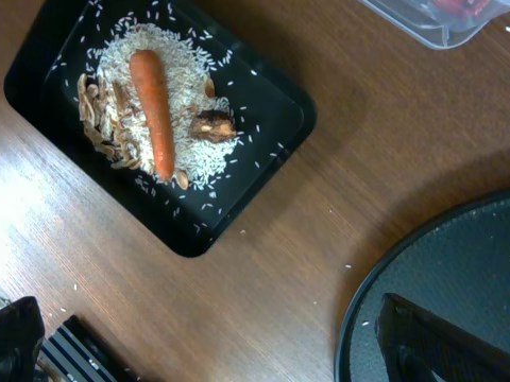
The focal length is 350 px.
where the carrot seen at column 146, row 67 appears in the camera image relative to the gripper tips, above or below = above
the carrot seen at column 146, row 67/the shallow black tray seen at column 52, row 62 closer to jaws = carrot
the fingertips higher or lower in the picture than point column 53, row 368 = higher
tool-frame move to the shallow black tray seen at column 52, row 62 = 174 mm left, then 35 mm up, then 325 mm forward
